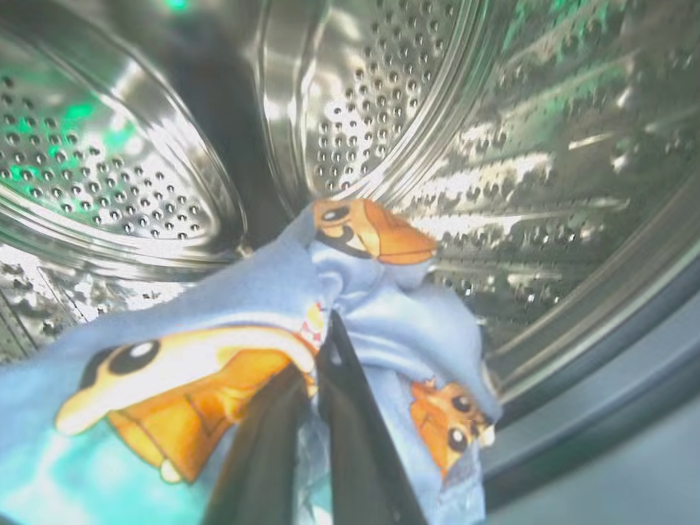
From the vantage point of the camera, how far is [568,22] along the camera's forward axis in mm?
242

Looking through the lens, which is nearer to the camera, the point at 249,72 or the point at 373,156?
the point at 249,72

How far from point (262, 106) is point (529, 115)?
21.5 cm

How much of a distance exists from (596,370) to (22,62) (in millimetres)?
375

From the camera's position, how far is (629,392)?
0.11 metres

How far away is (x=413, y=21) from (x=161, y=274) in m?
0.33

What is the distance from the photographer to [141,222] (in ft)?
1.09

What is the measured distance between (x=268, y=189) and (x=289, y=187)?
0.02 m

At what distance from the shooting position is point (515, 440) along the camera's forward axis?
12.6 cm

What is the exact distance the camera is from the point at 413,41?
0.30 metres

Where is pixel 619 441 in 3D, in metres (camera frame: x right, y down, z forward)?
(0.077, 0.051, 0.105)

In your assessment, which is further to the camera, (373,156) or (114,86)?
(373,156)

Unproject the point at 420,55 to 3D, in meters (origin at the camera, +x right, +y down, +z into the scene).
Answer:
(0.062, -0.181, 0.311)

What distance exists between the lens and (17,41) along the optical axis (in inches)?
8.50

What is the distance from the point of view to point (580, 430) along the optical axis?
0.11 meters

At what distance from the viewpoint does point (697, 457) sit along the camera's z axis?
9.2cm

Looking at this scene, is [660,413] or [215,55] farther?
[215,55]

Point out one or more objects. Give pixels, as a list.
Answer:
- blue garment (185,343)
